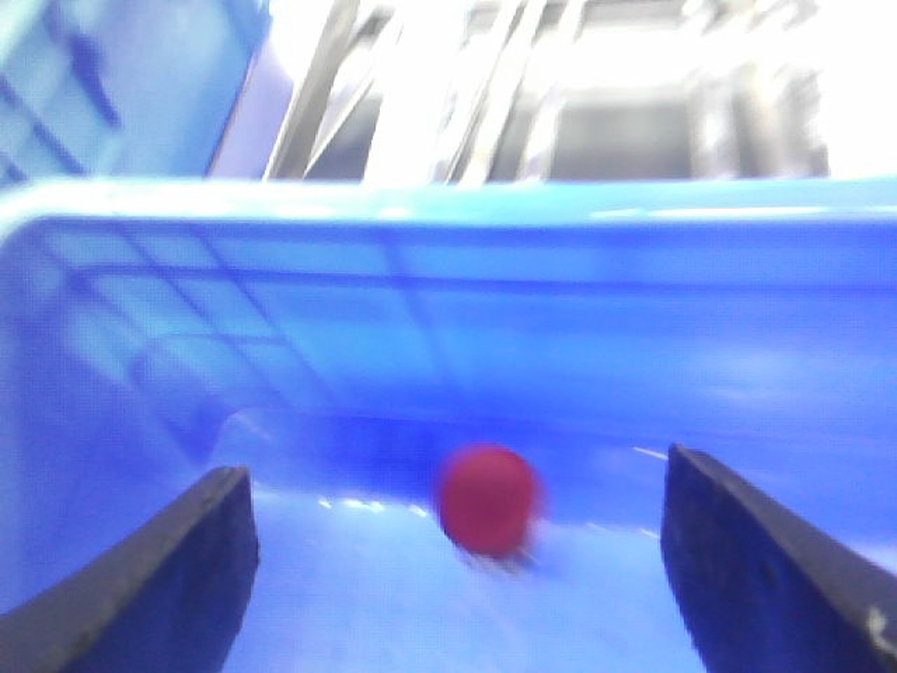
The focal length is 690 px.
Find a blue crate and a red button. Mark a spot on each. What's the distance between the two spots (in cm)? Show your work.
Blue crate: pixel (323, 337), depth ≈ 29.4 cm
Red button: pixel (491, 487), depth ≈ 25.9 cm
Difference in the image plane ≈ 8.9 cm
Depth difference = 29.4 - 25.9 = 3.5 cm
Total distance = √(difference in the image plane² + depth difference²) = √(8.9² + 3.5²) = 9.6 cm
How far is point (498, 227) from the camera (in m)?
0.214
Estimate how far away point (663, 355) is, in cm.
26.3
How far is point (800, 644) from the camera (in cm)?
7.5
